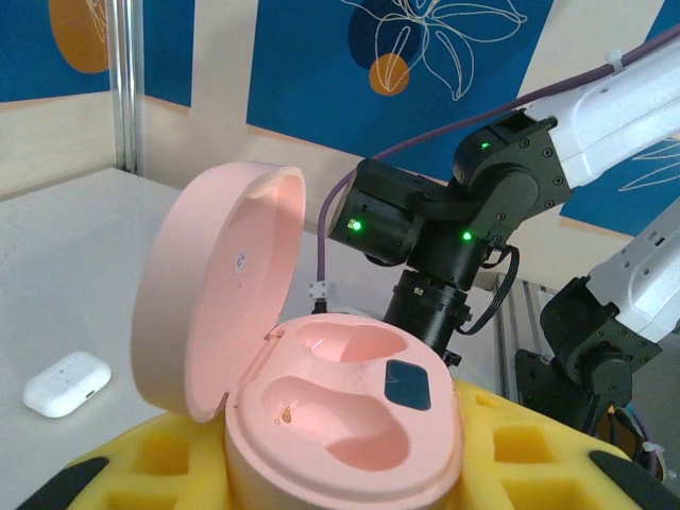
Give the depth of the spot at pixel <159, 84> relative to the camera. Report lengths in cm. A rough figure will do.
75 centimeters
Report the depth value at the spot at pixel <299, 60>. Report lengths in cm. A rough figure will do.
67 centimeters
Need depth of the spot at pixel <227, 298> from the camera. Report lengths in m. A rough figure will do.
0.08 meters
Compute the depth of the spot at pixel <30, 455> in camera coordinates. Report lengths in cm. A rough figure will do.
30 centimeters
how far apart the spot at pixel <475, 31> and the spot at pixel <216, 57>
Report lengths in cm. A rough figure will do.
42 centimeters
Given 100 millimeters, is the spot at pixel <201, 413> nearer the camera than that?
yes
